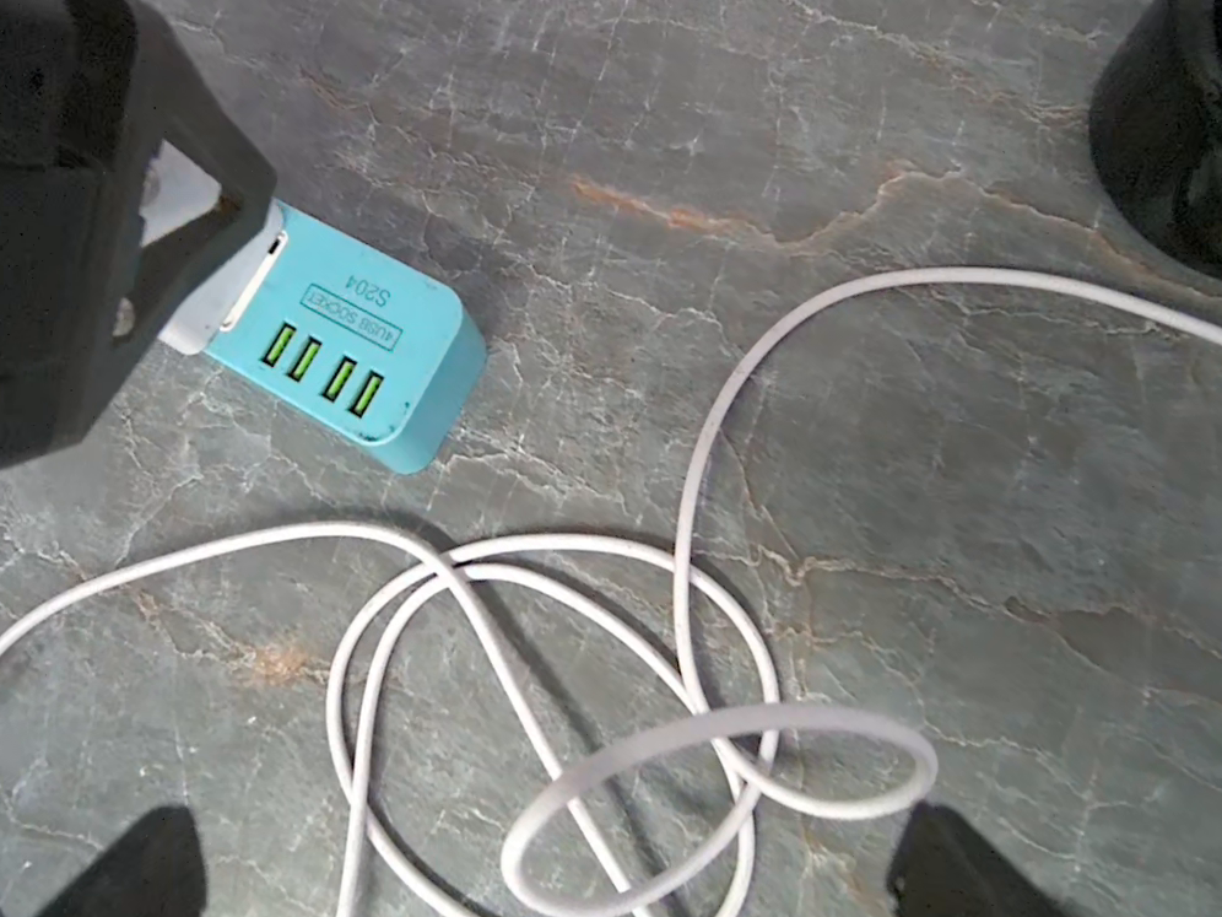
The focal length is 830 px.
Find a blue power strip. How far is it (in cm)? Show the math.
Location: (357, 338)
Opposite edges: (255, 290), (465, 402)
Apparent size = sqrt((465 - 255)**2 + (402 - 290)**2) = 238 px
Physical size ~ 6.7 cm
Depth = focal length * physical size / apparent size = 830 * 6.7 / 238 = 23.4 cm
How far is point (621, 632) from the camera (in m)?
0.226
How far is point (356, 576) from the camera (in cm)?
24.1
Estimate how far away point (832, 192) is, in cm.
25.3
